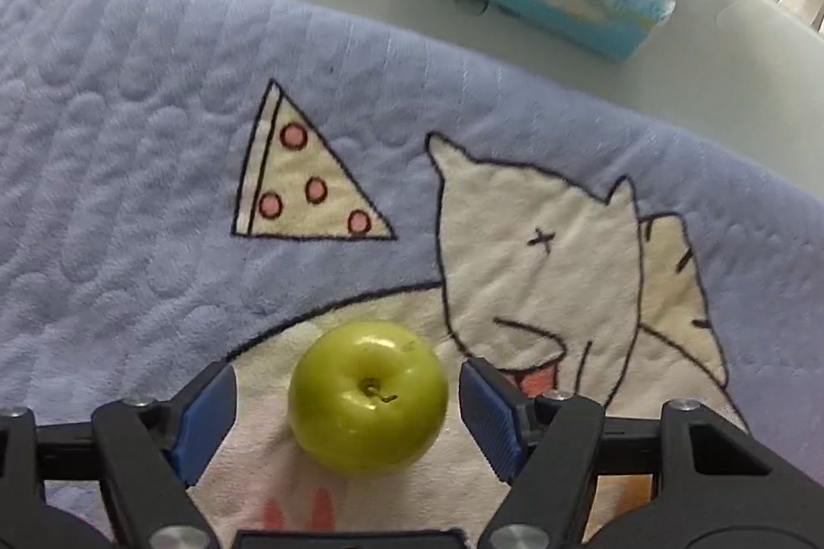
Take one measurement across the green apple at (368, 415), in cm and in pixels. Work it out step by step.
Physical span ≈ 4.2 cm
Opposite edges: (368, 321), (368, 476)
Span in the image = 476 - 321 = 155 px
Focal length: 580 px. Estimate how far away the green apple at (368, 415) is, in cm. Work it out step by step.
Distance = focal length · physical span / span in the image = 580 · 4.2 / 155 = 15.7 cm
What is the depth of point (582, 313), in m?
0.203
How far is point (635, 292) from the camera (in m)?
0.209
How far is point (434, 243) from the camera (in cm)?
19.8
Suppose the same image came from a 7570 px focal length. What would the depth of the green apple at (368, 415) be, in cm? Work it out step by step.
Distance = focal length · physical span / span in the image = 7570 · 4.2 / 155 = 205.1 cm
